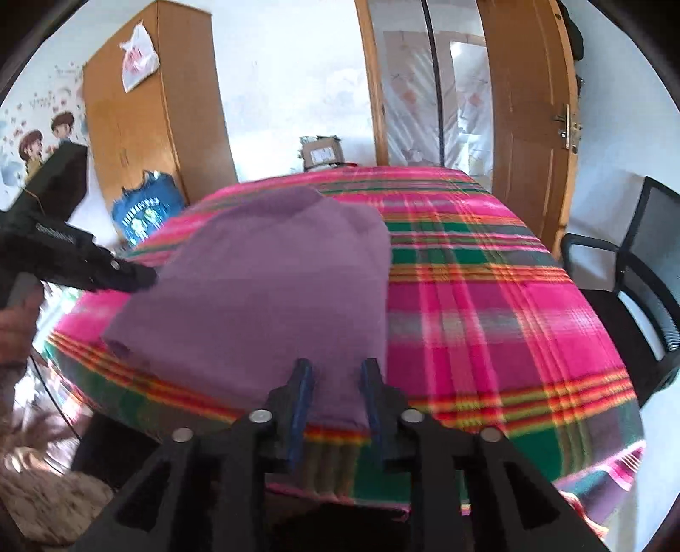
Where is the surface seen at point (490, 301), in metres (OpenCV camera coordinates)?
(0.128, 0.002, 0.190)

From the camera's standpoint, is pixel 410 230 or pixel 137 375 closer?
pixel 137 375

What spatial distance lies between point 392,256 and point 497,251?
12.4 centimetres

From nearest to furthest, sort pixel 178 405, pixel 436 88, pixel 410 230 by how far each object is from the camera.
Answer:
1. pixel 178 405
2. pixel 410 230
3. pixel 436 88

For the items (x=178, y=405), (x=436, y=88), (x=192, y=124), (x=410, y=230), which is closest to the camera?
(x=178, y=405)

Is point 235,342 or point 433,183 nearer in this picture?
point 235,342

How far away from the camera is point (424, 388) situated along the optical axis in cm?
14.1

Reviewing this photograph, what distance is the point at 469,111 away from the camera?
1.276 meters

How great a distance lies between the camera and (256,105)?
1267mm

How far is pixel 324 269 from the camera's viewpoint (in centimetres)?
16.9

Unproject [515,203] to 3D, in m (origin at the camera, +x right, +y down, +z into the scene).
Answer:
(0.998, -0.530, 1.137)

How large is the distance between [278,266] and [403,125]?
1.786 meters

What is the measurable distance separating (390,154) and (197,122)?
127.9cm

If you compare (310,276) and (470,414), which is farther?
(310,276)

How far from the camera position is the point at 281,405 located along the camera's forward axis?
3.26 inches

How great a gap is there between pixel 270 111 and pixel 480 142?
1.450 metres

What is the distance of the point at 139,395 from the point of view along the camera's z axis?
15.1cm

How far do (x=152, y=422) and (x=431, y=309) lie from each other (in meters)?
0.226

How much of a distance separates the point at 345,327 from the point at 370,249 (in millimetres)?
73

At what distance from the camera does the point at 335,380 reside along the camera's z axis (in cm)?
12.1

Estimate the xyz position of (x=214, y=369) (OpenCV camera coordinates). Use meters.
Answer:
(-0.068, 0.040, 0.130)

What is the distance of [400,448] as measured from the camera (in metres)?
0.066

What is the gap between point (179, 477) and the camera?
0.045m
